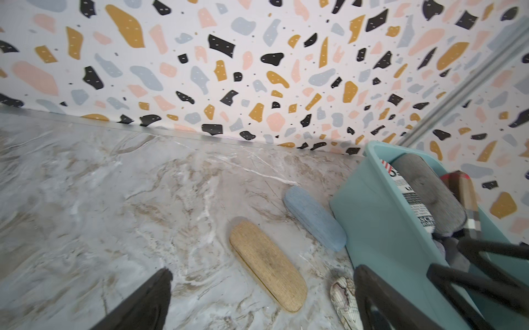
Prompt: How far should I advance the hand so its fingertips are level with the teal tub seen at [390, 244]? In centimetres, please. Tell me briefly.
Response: 16.3 cm forward.

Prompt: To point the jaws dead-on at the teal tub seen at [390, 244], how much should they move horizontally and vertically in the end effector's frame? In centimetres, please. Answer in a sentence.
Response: Shift 21.7 cm to the right and 15.5 cm down.

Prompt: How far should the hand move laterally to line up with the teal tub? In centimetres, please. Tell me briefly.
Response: About 21.7 cm to the right.

